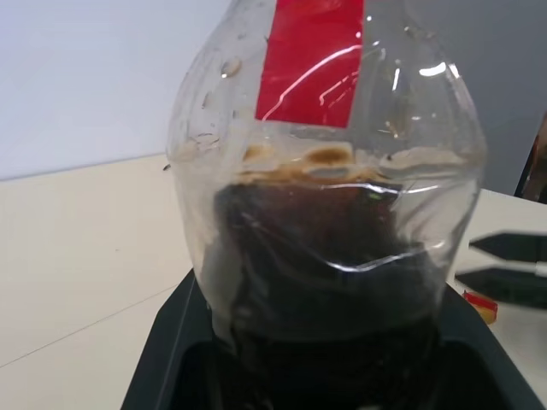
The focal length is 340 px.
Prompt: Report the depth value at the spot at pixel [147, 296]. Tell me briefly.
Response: 28.8 centimetres or so.

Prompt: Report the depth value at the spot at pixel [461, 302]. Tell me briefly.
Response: 7.5 centimetres or so.

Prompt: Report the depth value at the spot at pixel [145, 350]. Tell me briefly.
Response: 6.2 centimetres or so.

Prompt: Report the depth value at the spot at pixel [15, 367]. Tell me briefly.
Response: 21.9 centimetres or so.

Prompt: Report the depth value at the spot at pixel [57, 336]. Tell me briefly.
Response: 24.3 centimetres or so.

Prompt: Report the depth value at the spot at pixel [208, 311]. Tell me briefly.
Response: 6.6 centimetres or so.

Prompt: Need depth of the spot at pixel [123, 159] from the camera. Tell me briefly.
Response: It's 60.8 centimetres away.

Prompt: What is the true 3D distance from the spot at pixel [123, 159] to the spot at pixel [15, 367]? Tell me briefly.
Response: I get 44.6 centimetres.

